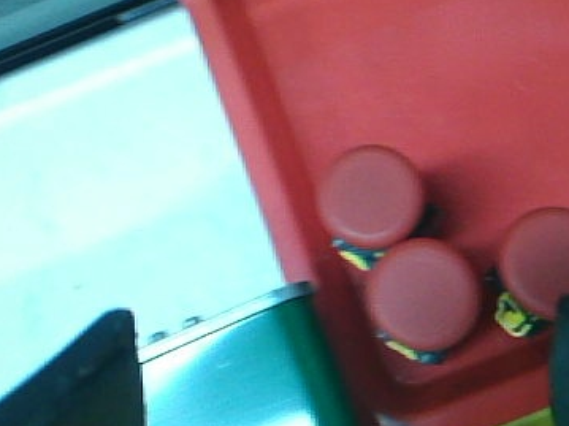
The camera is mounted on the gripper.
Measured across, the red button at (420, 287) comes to 0.04 meters.
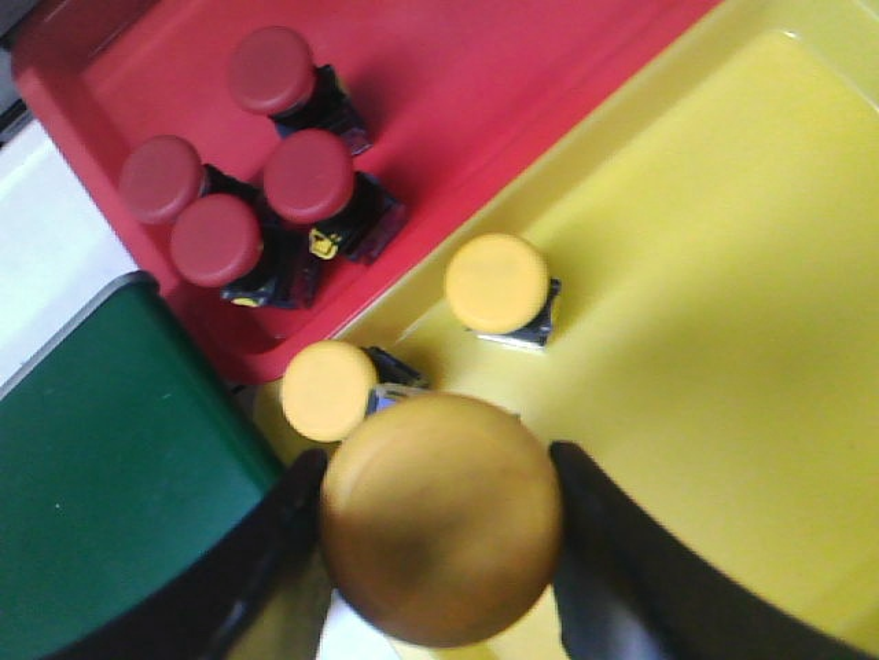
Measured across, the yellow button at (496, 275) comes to 0.04 meters.
